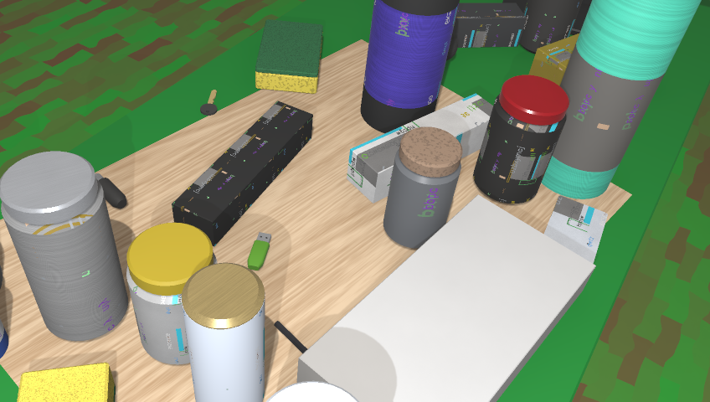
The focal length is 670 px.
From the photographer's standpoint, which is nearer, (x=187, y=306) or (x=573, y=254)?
(x=187, y=306)

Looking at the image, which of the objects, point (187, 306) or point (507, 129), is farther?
point (507, 129)

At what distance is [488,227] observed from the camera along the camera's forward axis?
2.063 ft

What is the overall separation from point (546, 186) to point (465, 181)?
9.1 cm

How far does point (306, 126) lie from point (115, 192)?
0.687ft

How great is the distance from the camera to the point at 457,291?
0.571 m

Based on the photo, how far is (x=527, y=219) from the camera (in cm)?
69.8

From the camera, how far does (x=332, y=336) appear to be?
0.527m

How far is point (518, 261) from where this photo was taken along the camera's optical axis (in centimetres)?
60.2

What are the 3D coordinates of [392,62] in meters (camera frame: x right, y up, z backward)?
(0.040, 0.147, -0.710)

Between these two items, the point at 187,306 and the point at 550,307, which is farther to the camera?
the point at 550,307

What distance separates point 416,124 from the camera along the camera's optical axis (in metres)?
0.724

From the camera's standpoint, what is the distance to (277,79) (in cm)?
80.1

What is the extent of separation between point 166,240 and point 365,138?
32.8 cm

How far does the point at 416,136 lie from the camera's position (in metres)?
0.601

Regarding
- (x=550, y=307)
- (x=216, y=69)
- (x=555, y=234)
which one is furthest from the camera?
(x=216, y=69)

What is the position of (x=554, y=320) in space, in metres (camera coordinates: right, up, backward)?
(0.170, -0.101, -0.569)

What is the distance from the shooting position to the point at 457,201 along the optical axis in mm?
707

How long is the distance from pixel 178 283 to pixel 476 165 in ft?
1.205

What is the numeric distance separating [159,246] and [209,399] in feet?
0.379

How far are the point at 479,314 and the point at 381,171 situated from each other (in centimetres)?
18.2

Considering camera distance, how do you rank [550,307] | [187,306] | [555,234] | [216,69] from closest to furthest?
[187,306] < [550,307] < [555,234] < [216,69]

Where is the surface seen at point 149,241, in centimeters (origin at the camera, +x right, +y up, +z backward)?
(-15.1, -3.0, -49.0)
